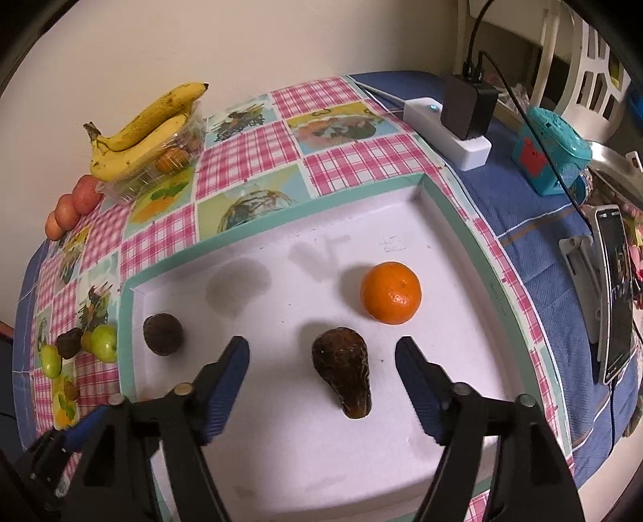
The real width of the avocado @ (344, 371) is roughly 3 cm.
